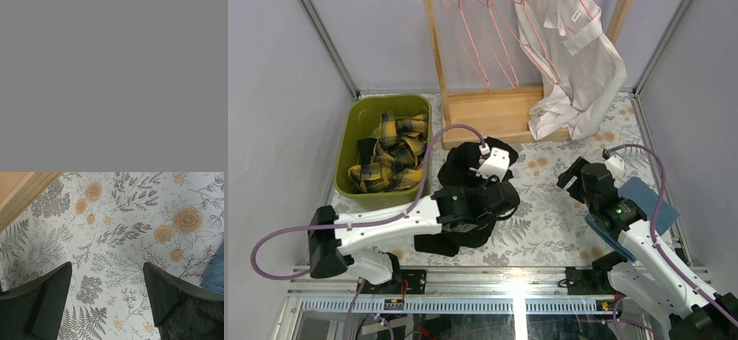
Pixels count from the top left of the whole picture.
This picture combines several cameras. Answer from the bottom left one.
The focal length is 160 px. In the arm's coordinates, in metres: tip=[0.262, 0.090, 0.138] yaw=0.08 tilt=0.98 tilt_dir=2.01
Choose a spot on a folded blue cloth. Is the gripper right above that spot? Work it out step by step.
Folded blue cloth: pixel (222, 273)
Going straight down, the gripper lands at: (144, 258)
Gap right in the image ≈ 0.106 m
Gap up in the image ≈ -0.015 m
Image right, in the arm's axes = (cos(yaw), sin(yaw)) = (cos(0.08), sin(0.08)) = (0.997, 0.080)
Image up, in the arm's axes = (-sin(yaw), cos(yaw)) = (-0.080, 0.997)
Move = gap right × image right + gap up × image up = 0.106 × (0.997, 0.080) + (-0.015) × (-0.080, 0.997) = (0.107, -0.006) m
Goal = tip + move = (0.262, 0.090) + (0.107, -0.006) = (0.369, 0.084) m
Length of the move = √(0.107² + (-0.006)²) = 0.107 m
Lined up (within 0.02 m)? 0.107 ≥ 0.02, so no
